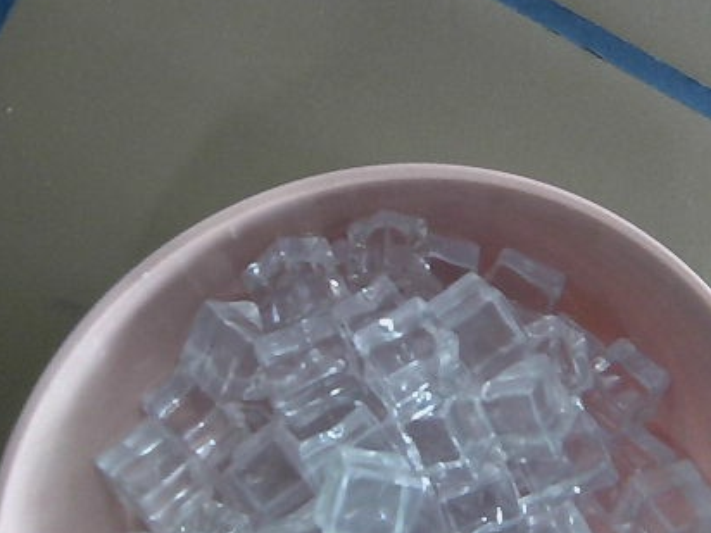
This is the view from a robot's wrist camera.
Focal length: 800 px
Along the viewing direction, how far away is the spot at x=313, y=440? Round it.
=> Roughly 23 cm.
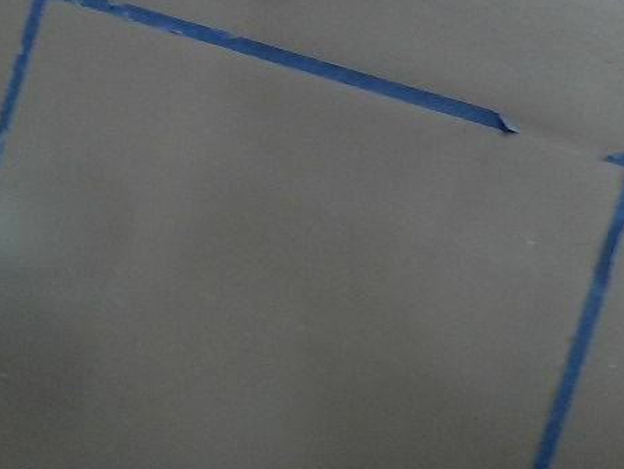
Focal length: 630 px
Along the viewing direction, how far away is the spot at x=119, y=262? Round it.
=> Roughly 42 cm.
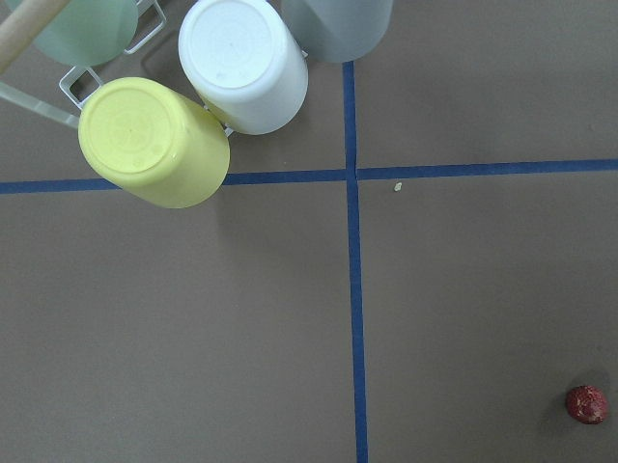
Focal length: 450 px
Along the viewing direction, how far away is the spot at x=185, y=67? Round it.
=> Roughly 24 cm.
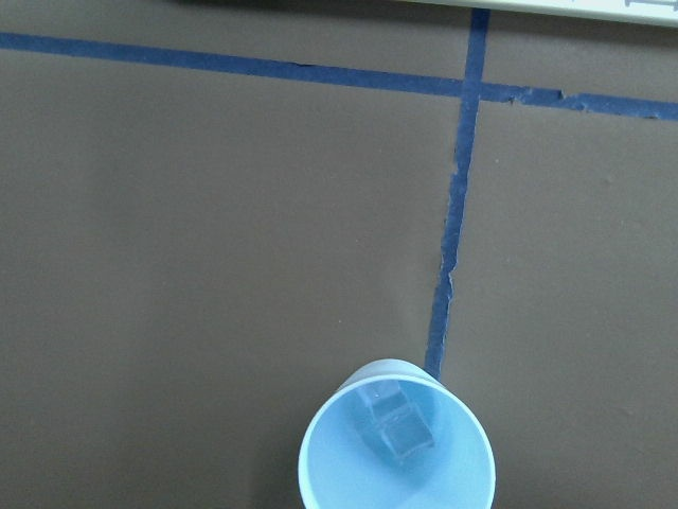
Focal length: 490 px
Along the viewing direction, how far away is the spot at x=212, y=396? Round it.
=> Roughly 28 cm.
